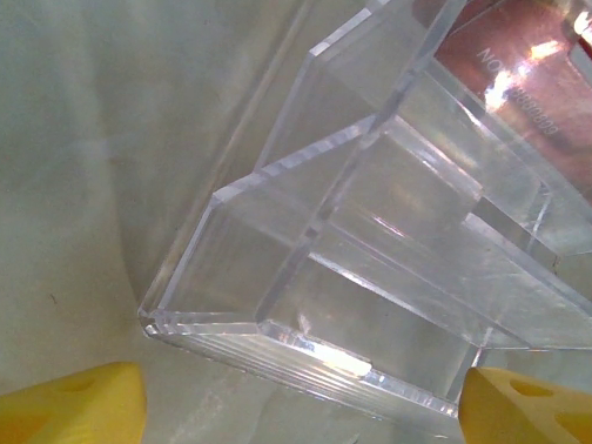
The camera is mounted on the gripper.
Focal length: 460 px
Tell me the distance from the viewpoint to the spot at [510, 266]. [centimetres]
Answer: 9.6 cm.
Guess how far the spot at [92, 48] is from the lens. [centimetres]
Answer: 9.0 cm.
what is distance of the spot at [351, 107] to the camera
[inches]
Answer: 4.6 in.
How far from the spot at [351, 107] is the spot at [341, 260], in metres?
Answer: 0.039 m.
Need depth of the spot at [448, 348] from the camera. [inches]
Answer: 5.7 in.
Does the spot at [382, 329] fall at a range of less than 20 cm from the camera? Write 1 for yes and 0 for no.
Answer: 1
